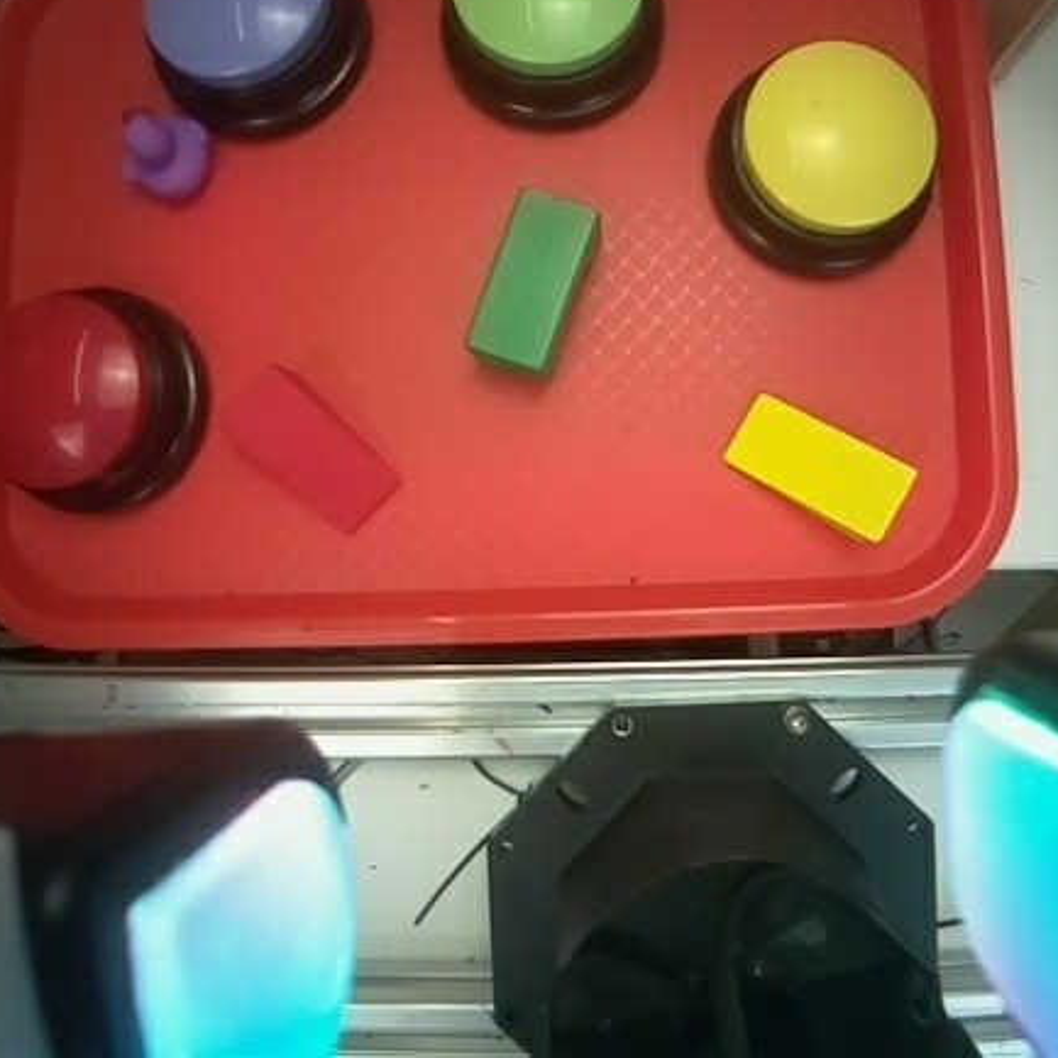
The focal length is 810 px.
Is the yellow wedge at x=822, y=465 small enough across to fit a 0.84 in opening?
No.

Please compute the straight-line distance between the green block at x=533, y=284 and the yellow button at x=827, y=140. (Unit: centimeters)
11.6

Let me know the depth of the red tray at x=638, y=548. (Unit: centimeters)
30.6

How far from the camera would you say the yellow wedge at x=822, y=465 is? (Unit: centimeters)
29.6

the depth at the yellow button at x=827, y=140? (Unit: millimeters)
282

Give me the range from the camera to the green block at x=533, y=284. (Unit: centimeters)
28.3

